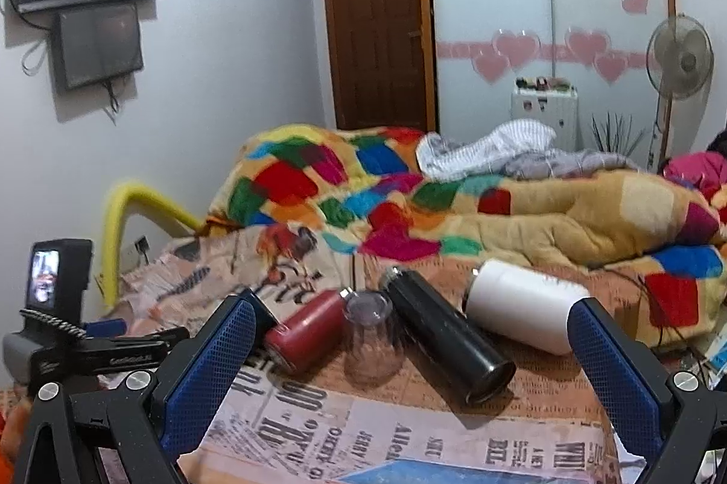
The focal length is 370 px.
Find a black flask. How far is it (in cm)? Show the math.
Location: (450, 336)
Edges: (424, 354), (462, 313)
Size in the image = √((462 − 424)² + (354 − 313)²) = 56 px
Actual size ≈ 5.8 cm
Distance = focal length × actual size / size in the image = 370 × 5.8 / 56 = 38.3 cm
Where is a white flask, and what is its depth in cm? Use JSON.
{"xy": [524, 305], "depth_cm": 36.8}
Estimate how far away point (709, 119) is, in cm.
138.9
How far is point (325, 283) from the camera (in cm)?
65.5
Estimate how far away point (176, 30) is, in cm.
135.4
